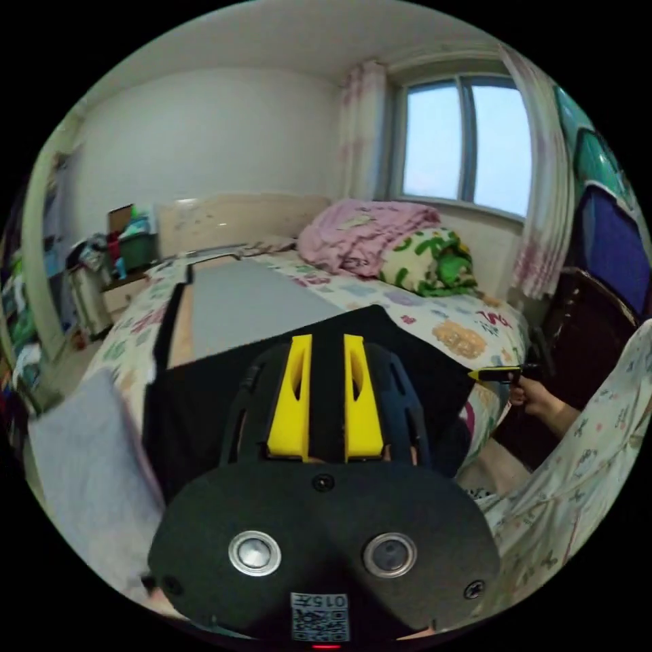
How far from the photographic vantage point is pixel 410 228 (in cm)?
143.1

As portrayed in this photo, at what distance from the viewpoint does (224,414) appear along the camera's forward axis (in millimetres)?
363

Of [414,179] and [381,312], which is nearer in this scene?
[381,312]

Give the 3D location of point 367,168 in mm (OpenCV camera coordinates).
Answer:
(555, -2353, 2090)

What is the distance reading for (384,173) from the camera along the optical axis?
7.510 feet

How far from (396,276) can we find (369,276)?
0.767ft

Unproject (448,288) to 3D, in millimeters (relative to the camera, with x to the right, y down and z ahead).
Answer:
(1001, -374, 1389)

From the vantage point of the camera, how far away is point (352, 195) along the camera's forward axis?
2.493 m

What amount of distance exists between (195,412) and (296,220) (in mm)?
3481

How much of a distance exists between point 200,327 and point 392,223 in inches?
64.27

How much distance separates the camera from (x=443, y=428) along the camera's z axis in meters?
0.370

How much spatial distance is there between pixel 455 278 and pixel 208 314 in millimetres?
1738

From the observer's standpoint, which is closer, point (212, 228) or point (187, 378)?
point (187, 378)

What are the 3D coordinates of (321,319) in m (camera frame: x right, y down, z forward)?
(-0.032, -0.059, 0.819)

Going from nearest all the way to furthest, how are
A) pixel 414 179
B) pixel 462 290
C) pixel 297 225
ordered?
1. pixel 462 290
2. pixel 414 179
3. pixel 297 225

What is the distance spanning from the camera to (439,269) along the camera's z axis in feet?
4.412

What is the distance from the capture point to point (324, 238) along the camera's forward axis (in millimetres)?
1700

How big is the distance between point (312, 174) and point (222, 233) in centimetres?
189.6

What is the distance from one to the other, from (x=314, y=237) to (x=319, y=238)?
12.2 cm

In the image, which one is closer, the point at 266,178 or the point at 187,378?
the point at 187,378

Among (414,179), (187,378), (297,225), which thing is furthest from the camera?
(297,225)

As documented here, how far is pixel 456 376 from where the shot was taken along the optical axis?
530mm

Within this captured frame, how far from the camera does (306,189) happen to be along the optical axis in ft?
9.316
